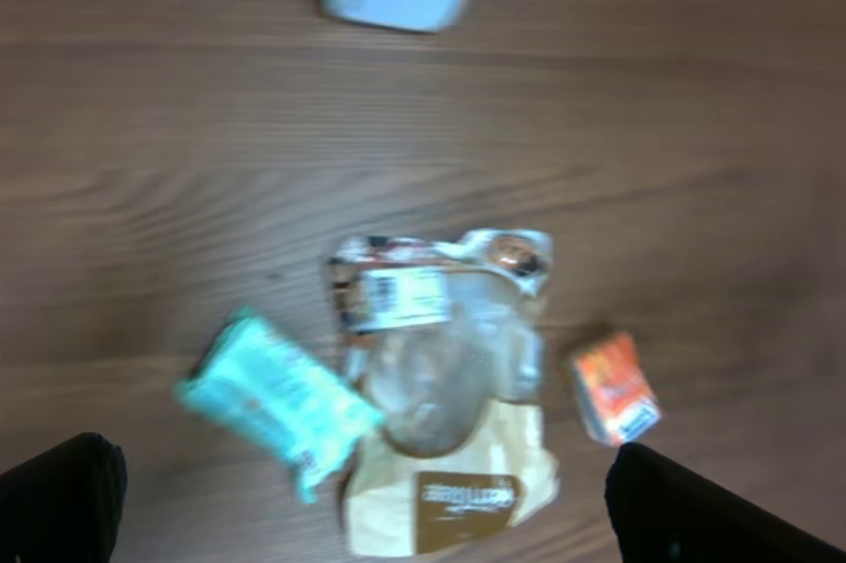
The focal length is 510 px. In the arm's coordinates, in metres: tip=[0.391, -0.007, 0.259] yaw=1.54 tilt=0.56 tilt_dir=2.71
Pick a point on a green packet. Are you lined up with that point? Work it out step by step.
Green packet: pixel (263, 390)
Going straight down, the gripper lands at: (269, 356)
Offset right in the image ≈ -0.003 m
Offset up in the image ≈ -0.022 m
Image right, in the arm's axes = (cos(yaw), sin(yaw)) = (cos(1.54), sin(1.54)) = (0.031, 1.000)
Image up, in the arm's axes = (-sin(yaw), cos(yaw)) = (-1.000, 0.031)
Move = offset right · image right + offset up · image up = -0.003 · (0.031, 1.000) + (-0.022) · (-1.000, 0.031) = (0.022, -0.004) m
New position = tip + move = (0.391, -0.007) + (0.022, -0.004) = (0.413, -0.011) m
Distance to move = √(0.022² + (-0.004)²) = 0.022 m
Lined up (within 0.02 m)? 0.022 ≥ 0.02, so no
